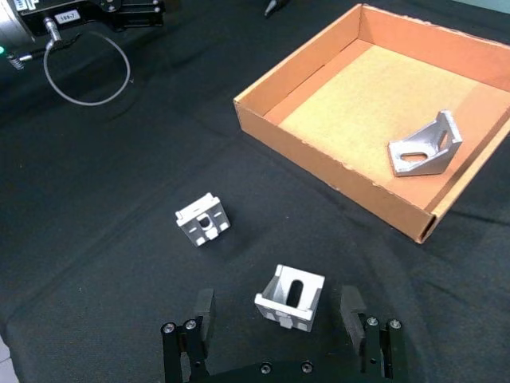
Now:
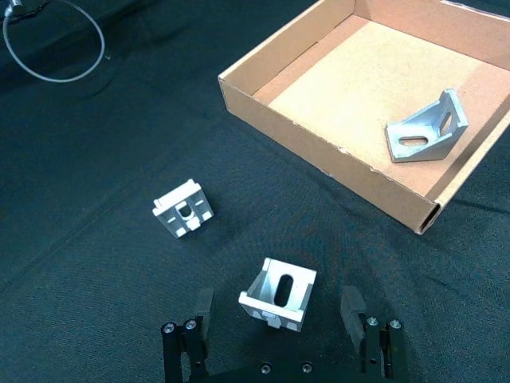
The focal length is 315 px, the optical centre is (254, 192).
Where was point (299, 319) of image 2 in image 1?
[308, 319]
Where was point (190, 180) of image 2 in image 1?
[208, 194]
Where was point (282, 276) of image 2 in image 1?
[293, 281]
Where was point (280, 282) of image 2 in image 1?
[291, 287]
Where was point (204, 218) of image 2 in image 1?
[221, 228]
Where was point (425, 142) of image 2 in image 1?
[425, 157]
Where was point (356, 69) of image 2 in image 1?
[361, 90]
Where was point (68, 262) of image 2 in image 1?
[99, 268]
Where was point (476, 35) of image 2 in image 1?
[472, 58]
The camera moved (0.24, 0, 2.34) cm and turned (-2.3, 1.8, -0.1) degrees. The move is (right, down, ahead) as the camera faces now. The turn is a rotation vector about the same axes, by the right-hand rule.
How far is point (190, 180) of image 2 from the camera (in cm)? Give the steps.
Same point in image 1: (208, 194)
Lens distortion: small
Without the rotation = (208, 194) rotated by (2.3, -1.8, 0.1) degrees = (198, 181)
Shift in x = 198 - 190 = 8 px, too small to triangulate
Depth by eye ≈ 25.7 cm
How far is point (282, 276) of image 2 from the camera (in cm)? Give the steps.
Same point in image 1: (293, 281)
Lens distortion: small
Without the rotation = (293, 281) rotated by (2.3, -1.8, 0.1) degrees = (282, 267)
Shift in y = 267 - 276 = -9 px, too small to triangulate
Depth by eye ≈ 21.1 cm
